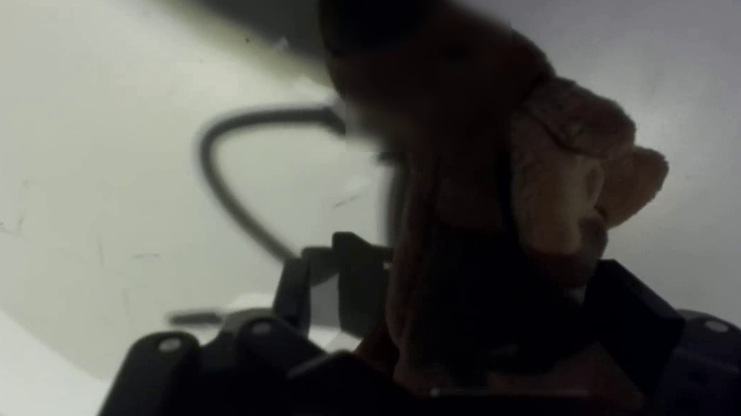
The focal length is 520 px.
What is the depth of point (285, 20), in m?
0.176
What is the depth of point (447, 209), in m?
0.143
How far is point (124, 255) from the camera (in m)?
0.208
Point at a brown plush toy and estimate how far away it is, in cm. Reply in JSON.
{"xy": [533, 175], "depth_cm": 12.8}
